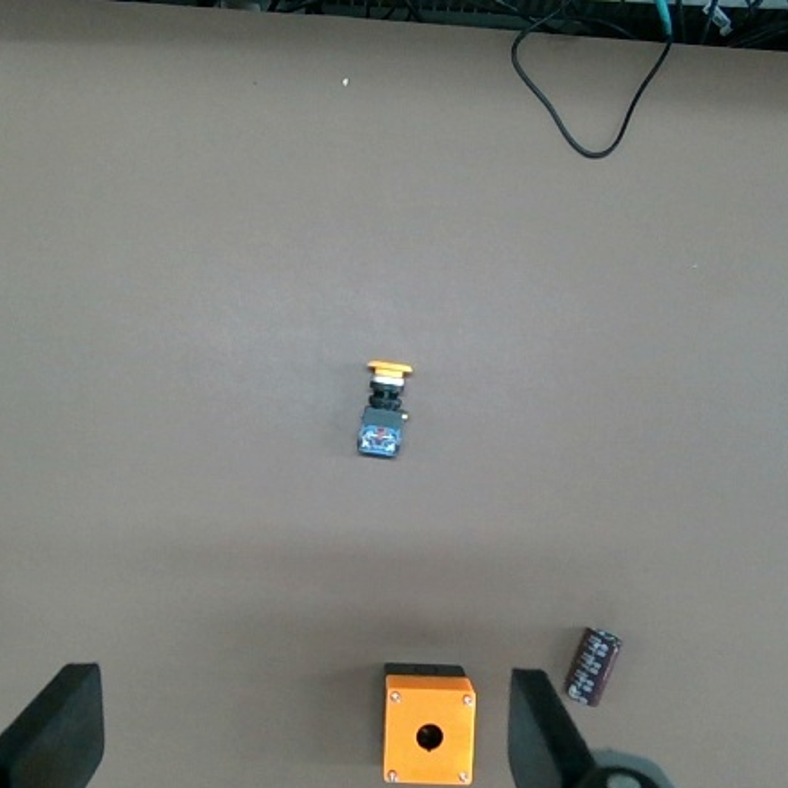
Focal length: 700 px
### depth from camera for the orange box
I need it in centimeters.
56.2

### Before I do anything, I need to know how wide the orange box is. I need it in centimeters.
7.3

